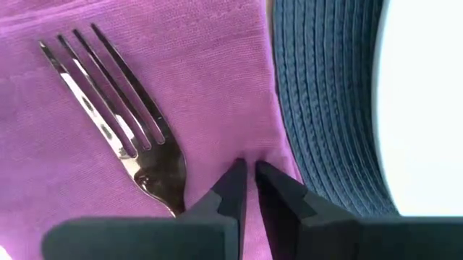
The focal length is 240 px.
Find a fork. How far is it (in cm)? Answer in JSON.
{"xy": [155, 167], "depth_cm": 9.8}
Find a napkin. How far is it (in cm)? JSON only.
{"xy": [192, 44], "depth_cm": 8.7}
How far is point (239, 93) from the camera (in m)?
0.09
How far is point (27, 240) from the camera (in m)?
0.10
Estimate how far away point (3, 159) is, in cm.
8.9
